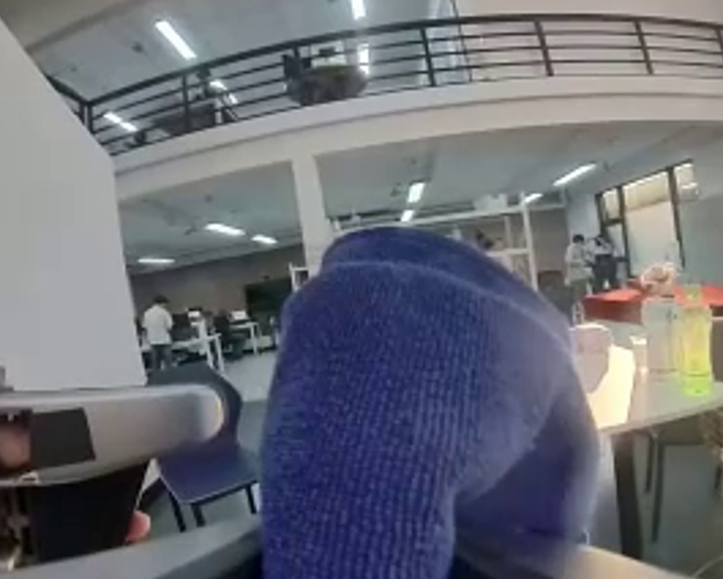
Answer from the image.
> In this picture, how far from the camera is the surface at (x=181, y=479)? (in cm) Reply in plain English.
Estimated at 148 cm.
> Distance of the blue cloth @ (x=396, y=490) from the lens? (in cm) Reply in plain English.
I'd say 8 cm.
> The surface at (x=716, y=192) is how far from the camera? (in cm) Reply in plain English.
Depth: 463 cm.
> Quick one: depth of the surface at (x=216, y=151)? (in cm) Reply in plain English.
Depth: 403 cm.
